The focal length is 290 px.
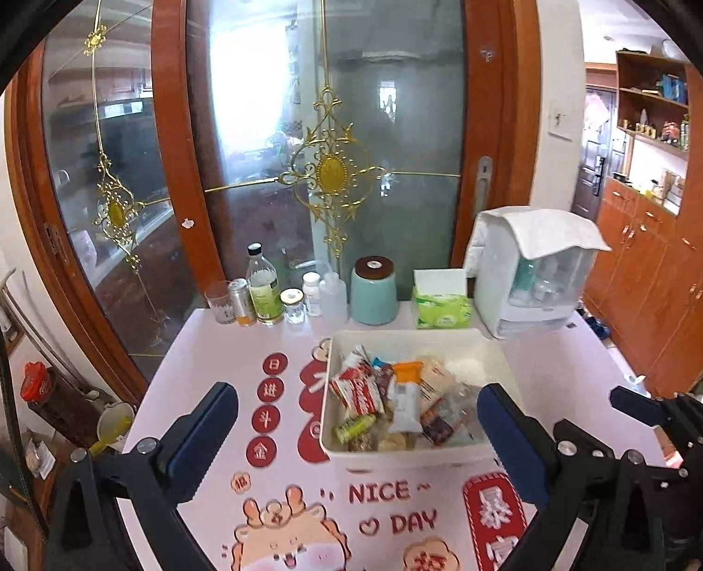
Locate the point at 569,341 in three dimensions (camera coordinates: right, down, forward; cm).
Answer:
(56.4, 13.5, 57.1)

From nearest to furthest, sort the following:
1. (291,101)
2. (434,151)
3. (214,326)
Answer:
1. (291,101)
2. (434,151)
3. (214,326)

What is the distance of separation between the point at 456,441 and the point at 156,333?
1022 mm

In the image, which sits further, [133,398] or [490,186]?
[133,398]

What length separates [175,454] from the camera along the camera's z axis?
2.38 inches

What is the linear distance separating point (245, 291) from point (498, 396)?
620 millimetres

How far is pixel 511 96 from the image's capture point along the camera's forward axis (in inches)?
17.98

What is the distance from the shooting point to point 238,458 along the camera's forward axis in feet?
1.281

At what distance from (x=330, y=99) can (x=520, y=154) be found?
437mm

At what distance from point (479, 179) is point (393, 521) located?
2.269 ft

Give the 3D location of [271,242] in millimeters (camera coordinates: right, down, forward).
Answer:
(-195, -106, 671)

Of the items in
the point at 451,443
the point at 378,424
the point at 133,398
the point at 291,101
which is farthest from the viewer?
the point at 133,398

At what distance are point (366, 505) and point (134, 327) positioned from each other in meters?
1.014

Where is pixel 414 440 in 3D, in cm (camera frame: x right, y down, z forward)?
(9.9, 23.9, 39.1)

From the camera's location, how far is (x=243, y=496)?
1.093 ft

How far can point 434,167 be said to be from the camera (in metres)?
0.586

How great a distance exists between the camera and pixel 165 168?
0.518 m

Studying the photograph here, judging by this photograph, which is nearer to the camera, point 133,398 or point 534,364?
point 534,364

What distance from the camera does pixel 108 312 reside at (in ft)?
2.639

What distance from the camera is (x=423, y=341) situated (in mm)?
531

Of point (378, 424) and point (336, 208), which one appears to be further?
point (336, 208)

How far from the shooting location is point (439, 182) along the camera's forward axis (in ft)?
1.991

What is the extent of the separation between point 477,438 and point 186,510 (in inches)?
19.42
